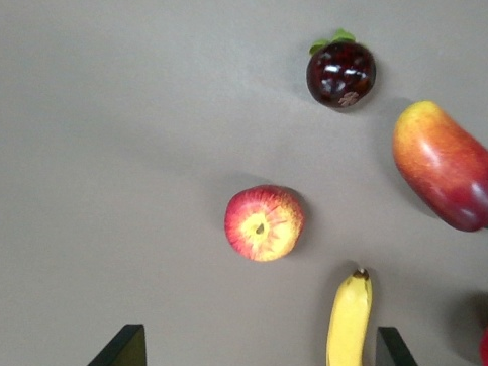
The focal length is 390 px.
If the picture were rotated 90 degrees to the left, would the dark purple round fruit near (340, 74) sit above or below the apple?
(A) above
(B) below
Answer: A
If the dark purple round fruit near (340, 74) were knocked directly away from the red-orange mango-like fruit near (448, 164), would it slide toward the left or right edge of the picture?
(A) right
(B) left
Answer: B
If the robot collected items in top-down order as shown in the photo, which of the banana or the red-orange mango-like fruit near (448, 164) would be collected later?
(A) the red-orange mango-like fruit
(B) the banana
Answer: B
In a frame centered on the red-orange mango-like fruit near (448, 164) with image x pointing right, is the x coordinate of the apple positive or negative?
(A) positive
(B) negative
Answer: B
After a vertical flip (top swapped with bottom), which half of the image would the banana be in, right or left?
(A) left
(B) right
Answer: B
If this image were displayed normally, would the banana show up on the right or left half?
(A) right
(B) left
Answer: A
